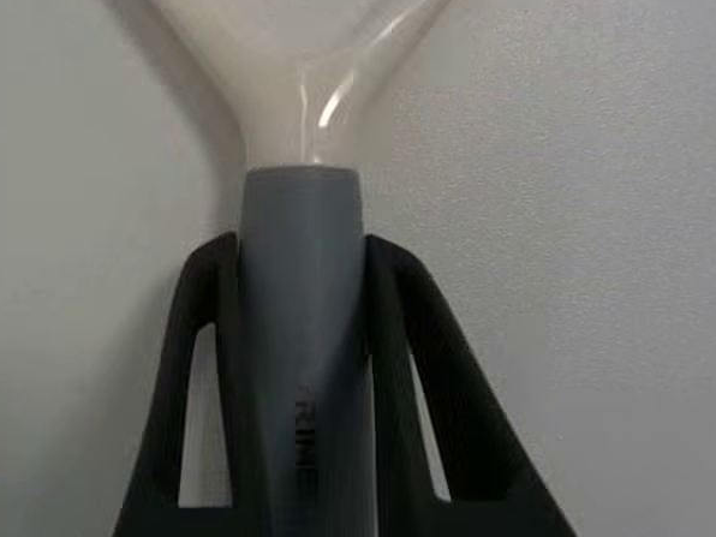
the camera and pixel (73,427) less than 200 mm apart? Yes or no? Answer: Yes.
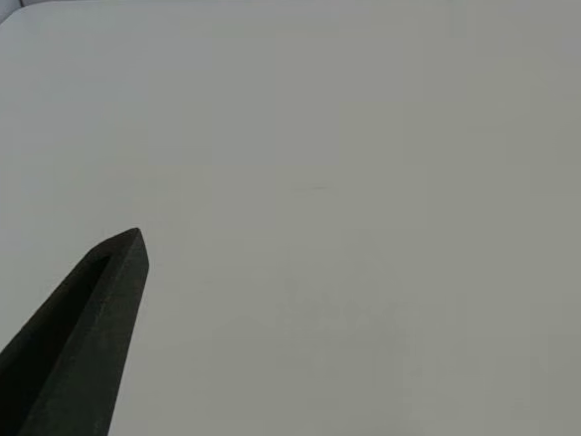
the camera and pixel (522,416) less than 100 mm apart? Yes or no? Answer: No.
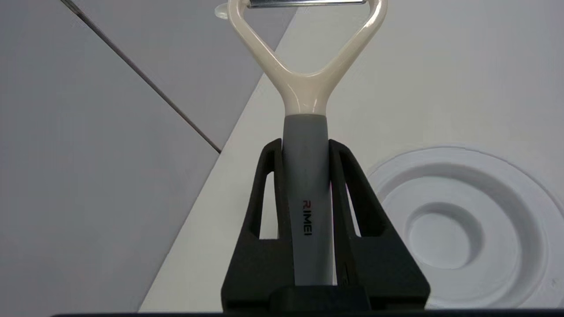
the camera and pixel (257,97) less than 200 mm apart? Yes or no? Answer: No.
